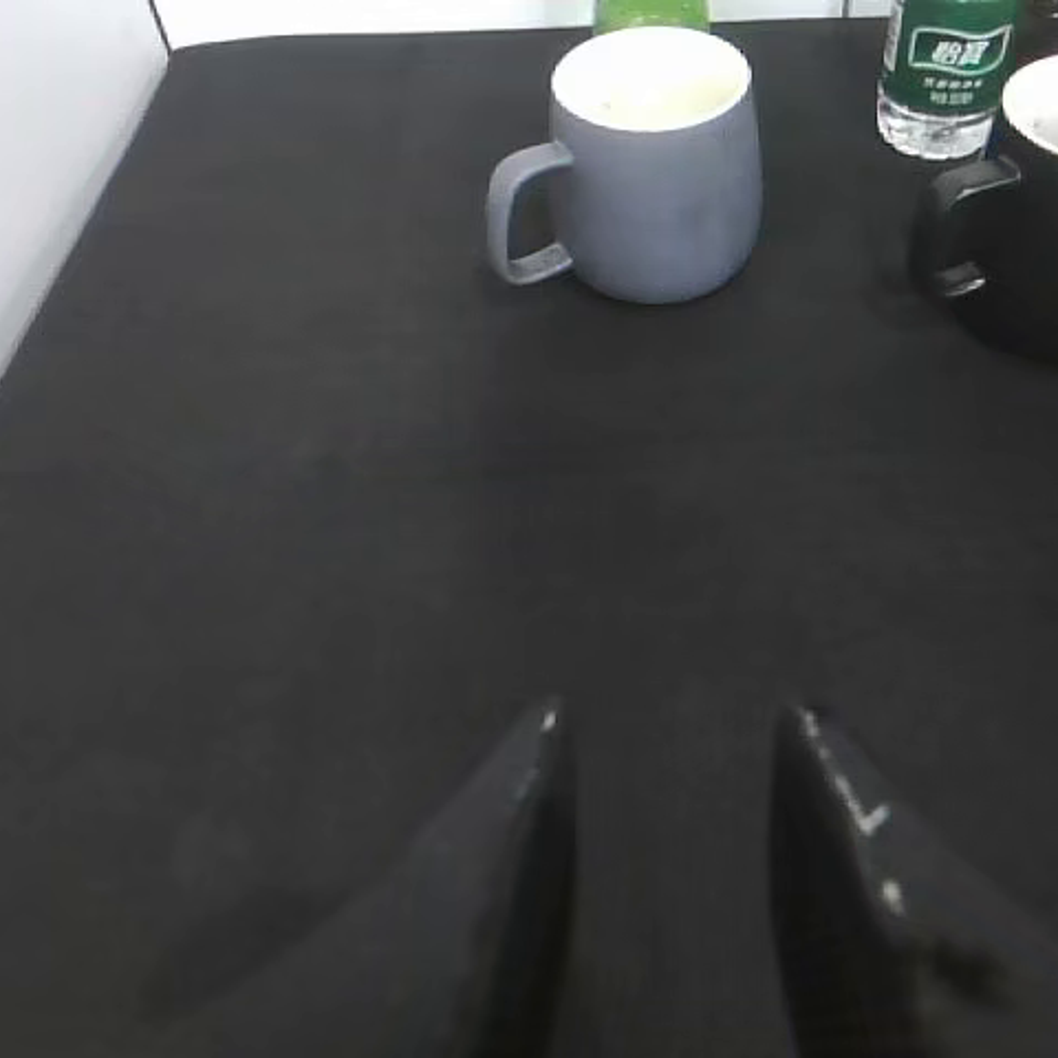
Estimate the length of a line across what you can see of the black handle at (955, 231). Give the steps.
Actual span ~ 5.6 cm
Edge pixels: (933, 297), (981, 159)
Span in the image = sqrt((981 - 933)**2 + (297 - 159)**2) = 146 px
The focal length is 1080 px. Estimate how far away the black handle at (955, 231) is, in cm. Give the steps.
Distance = focal length * actual span / span in the image = 1080 * 5.6 / 146 = 41.4 cm
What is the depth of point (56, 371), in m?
0.437
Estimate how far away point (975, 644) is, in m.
0.335
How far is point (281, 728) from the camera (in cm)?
32.3
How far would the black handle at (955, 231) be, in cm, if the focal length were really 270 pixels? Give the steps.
Distance = focal length * actual span / span in the image = 270 * 5.6 / 146 = 10.4 cm
